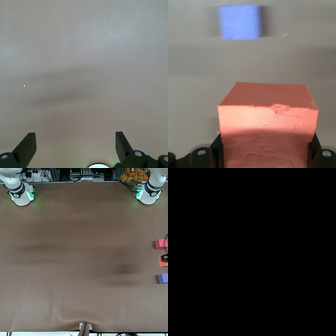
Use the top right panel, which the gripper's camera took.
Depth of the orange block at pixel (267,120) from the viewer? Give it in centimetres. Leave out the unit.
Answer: 12.7
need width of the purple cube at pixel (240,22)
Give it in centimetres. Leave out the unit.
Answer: 6.0
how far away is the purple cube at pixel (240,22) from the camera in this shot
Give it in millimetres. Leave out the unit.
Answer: 346
